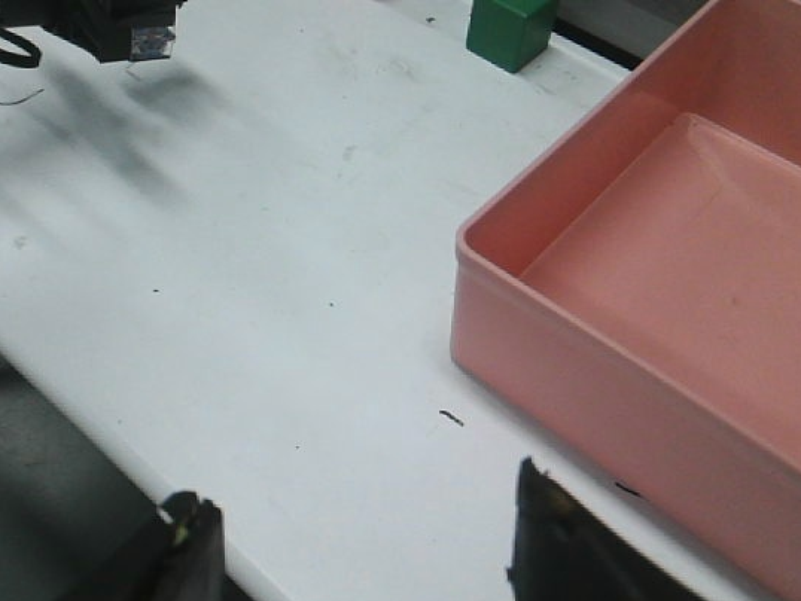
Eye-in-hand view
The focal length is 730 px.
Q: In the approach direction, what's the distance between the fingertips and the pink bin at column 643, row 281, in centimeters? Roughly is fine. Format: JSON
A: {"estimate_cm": 34}
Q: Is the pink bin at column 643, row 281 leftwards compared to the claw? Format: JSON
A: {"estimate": false}
